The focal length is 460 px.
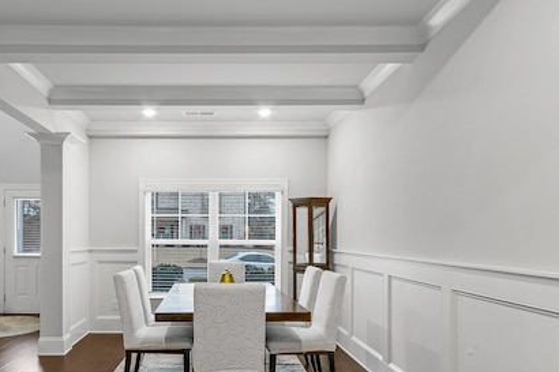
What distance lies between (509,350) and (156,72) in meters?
3.26

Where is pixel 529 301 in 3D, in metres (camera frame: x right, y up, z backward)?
(1.12, -0.53, -2.14)

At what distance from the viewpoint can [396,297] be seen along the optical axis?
144 inches

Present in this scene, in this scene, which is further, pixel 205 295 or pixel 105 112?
pixel 105 112

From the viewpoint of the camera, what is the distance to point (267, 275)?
19.3 feet

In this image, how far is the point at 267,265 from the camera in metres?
5.90

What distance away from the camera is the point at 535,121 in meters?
2.17

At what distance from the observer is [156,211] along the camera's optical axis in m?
5.80

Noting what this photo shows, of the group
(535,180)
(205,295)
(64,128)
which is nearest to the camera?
(535,180)

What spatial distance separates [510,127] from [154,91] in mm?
3087

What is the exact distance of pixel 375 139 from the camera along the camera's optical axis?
4281mm

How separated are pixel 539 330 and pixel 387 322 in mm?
1768

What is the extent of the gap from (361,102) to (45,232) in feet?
11.4

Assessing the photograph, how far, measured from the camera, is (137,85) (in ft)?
14.0

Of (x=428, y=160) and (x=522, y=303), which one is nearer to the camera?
(x=522, y=303)

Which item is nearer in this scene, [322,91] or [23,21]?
[23,21]

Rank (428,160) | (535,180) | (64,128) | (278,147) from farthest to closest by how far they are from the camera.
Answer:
1. (278,147)
2. (64,128)
3. (428,160)
4. (535,180)

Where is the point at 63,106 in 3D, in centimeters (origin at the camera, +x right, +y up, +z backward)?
(-208, 76, -428)

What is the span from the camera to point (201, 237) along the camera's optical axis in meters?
5.86

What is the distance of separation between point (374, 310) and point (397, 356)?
58cm

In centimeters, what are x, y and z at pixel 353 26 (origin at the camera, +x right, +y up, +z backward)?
(48, 105, -319)

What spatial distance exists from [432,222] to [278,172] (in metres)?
3.05

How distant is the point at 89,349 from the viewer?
4678 millimetres
